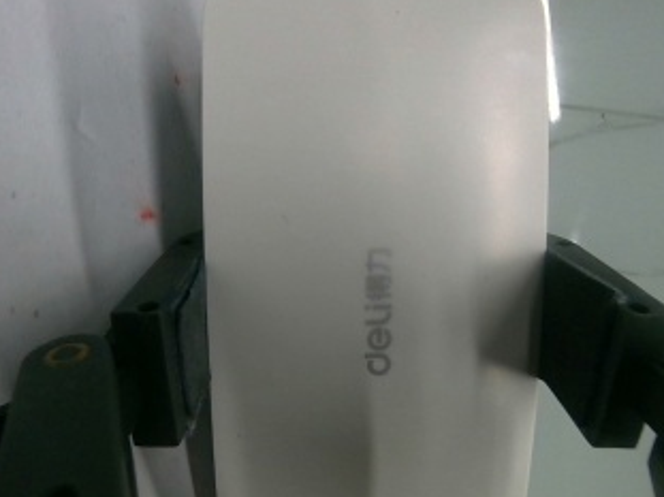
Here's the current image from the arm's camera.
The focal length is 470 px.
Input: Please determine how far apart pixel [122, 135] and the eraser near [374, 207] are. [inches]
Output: 2.2 inches
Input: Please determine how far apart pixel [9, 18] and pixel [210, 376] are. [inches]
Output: 2.8 inches
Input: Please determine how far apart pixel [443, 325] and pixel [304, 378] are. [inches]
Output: 1.1 inches
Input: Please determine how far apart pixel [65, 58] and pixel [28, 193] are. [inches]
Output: 1.1 inches
